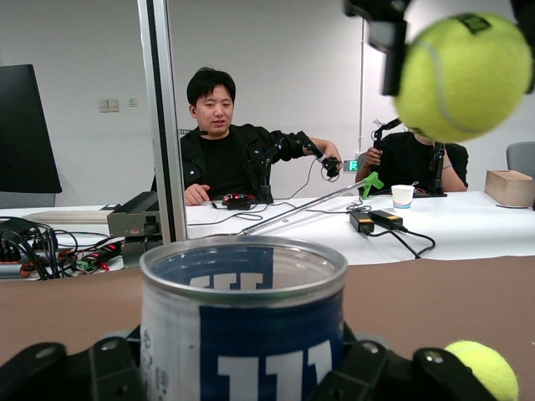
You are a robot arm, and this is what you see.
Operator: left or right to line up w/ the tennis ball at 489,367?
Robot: right
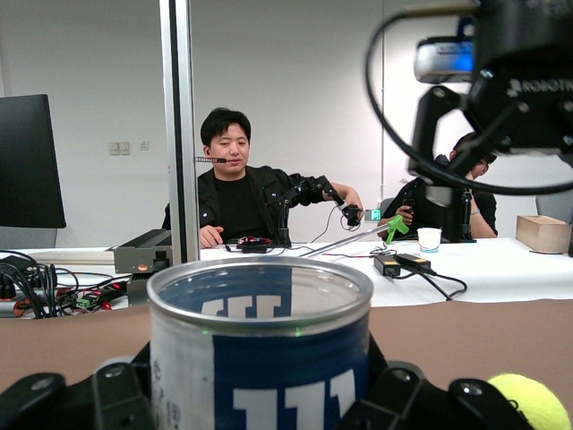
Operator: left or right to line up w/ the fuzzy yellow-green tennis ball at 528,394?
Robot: right
